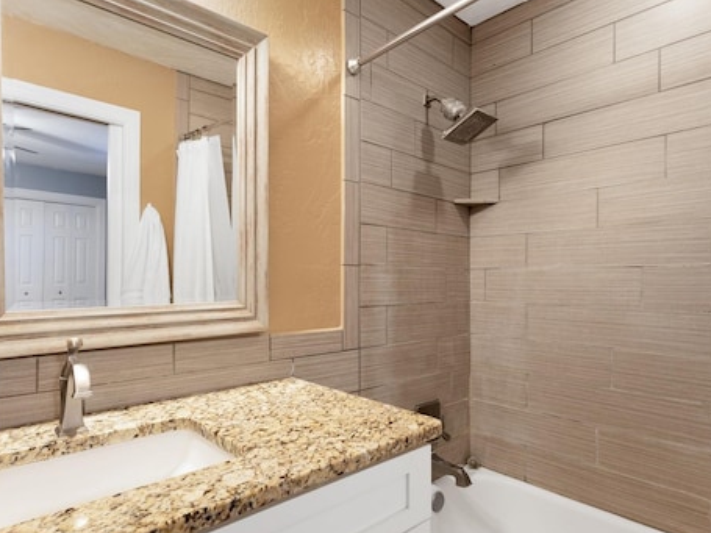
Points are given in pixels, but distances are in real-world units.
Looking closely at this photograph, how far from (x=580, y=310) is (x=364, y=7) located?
55.1 inches

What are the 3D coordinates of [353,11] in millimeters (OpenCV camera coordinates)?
(-12, -898, 1623)

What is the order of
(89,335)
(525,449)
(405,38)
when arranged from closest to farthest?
(89,335), (405,38), (525,449)

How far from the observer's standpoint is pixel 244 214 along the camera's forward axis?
1282 mm

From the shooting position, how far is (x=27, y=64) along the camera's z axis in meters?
0.93

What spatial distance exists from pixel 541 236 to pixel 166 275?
58.8 inches

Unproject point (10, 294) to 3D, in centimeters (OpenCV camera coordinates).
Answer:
(-73, 6, 88)

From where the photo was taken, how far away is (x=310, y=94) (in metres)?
1.47

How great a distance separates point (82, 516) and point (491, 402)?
1795 mm

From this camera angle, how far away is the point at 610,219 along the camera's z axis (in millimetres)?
1752

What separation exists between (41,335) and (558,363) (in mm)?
1783

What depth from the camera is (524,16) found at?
79.1 inches

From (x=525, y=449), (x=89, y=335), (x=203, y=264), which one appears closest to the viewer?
(x=89, y=335)

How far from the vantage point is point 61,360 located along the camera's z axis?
0.93 meters

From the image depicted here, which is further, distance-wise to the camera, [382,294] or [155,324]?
[382,294]

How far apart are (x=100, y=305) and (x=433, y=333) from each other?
130 centimetres

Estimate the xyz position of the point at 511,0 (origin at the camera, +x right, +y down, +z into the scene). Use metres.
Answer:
(0.65, -1.12, 2.00)

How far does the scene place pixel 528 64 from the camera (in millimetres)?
1983

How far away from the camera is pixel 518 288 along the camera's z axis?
6.52 feet

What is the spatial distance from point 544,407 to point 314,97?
1.51 m

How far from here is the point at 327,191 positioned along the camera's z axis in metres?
1.52

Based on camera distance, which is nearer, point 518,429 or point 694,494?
point 694,494

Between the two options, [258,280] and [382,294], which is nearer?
[258,280]
